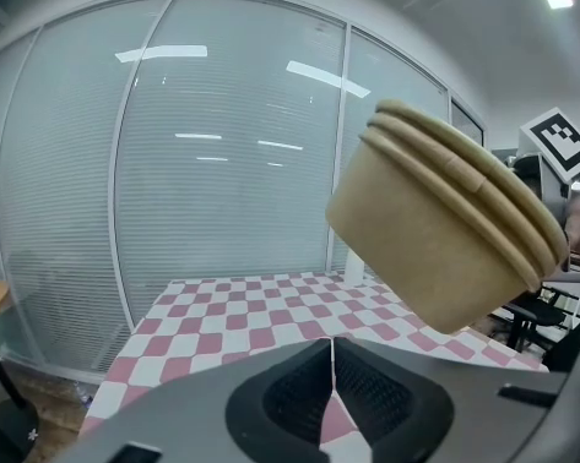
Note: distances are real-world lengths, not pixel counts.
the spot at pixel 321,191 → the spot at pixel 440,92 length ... 60 inches
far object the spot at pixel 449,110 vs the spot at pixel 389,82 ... the spot at pixel 449,110
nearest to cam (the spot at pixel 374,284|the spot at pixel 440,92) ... the spot at pixel 374,284
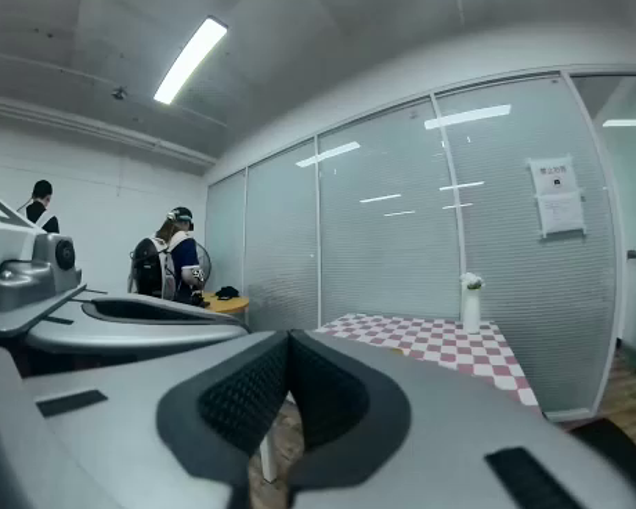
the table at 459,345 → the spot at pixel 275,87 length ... 124 inches
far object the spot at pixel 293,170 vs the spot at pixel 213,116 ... the spot at pixel 213,116
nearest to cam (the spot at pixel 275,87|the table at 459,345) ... the table at 459,345
